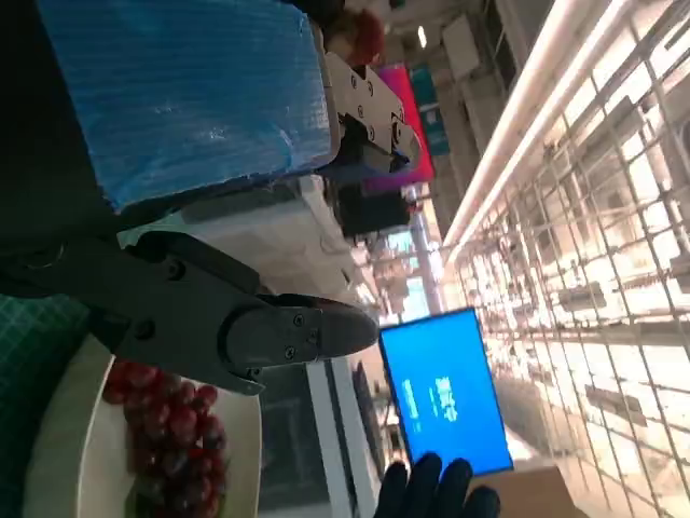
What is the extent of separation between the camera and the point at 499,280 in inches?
218.03

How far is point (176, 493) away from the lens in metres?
0.292

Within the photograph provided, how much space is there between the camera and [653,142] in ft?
9.643

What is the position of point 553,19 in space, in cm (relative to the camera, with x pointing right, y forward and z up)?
(146.8, 292.5, 168.9)

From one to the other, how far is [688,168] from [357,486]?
9.579 ft

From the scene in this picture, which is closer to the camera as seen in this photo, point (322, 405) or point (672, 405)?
point (322, 405)

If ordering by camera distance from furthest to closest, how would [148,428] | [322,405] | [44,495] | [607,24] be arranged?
[607,24] > [322,405] > [148,428] > [44,495]

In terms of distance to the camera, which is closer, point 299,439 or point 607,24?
point 299,439

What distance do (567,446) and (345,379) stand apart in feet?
15.761

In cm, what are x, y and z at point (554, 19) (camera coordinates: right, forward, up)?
(147.5, 292.5, 168.9)

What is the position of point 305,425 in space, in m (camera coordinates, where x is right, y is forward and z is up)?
(-0.139, 1.550, -0.602)

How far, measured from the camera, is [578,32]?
3.068 m

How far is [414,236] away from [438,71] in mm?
2054

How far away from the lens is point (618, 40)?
300.3 cm

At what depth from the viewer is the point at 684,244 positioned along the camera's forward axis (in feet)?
9.670

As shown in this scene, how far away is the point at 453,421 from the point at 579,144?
3465mm

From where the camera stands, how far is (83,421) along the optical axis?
21.1cm

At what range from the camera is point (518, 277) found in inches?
215.10

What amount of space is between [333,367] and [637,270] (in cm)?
329.0

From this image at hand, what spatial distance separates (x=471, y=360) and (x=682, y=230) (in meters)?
2.513

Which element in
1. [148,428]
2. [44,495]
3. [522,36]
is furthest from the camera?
[522,36]

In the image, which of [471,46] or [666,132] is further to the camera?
[471,46]

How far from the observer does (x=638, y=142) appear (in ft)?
10.276
